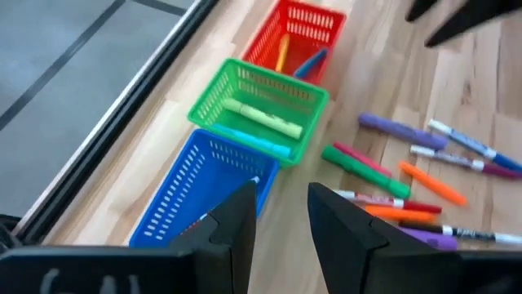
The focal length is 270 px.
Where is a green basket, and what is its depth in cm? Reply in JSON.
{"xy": [287, 98], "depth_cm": 38.3}
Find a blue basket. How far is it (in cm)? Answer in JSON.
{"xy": [218, 163], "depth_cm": 36.6}
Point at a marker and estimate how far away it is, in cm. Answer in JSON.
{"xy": [470, 143], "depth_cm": 36.6}
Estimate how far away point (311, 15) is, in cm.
43.5
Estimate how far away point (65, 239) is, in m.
0.33
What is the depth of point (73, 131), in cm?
140.6
